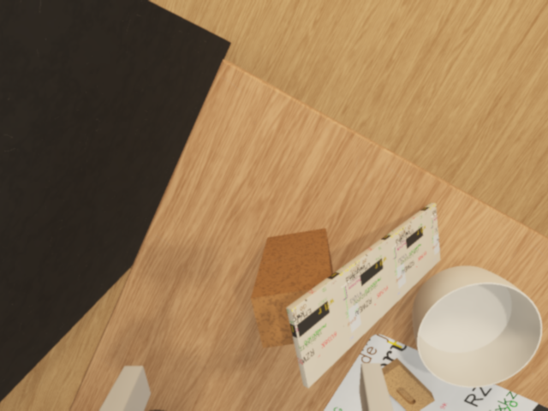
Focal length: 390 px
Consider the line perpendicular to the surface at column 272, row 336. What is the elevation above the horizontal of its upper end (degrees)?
90

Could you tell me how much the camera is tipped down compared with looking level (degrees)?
72

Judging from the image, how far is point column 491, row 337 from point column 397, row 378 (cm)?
11.7

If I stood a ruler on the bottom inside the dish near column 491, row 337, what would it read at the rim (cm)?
4.6

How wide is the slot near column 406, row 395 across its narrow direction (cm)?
0.9

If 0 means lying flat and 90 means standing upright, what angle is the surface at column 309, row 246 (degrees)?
90

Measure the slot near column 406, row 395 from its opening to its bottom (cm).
0.5

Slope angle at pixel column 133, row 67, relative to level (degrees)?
90

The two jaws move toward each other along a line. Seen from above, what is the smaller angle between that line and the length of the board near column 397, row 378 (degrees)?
49

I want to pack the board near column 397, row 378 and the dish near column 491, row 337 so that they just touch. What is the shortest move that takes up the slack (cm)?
3.7

